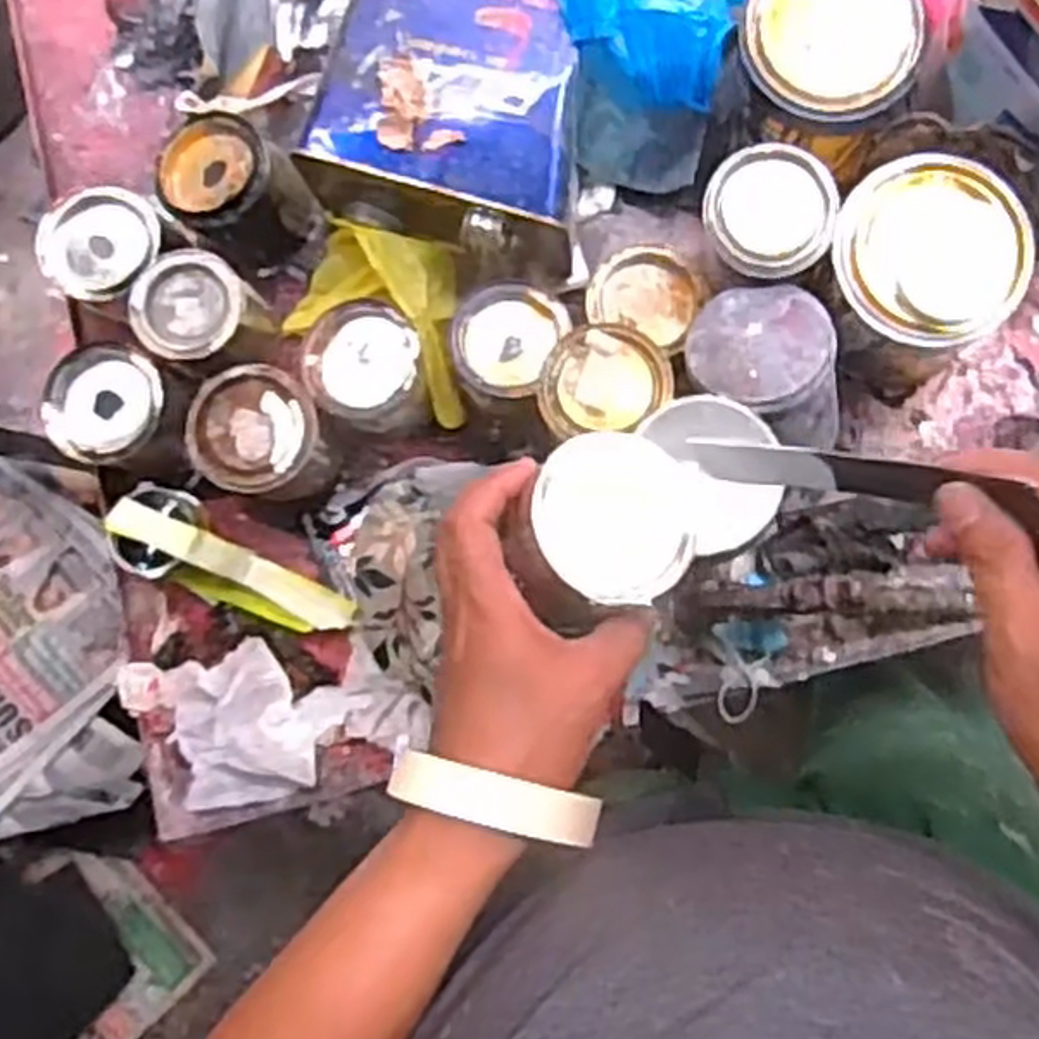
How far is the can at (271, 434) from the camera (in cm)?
69.4
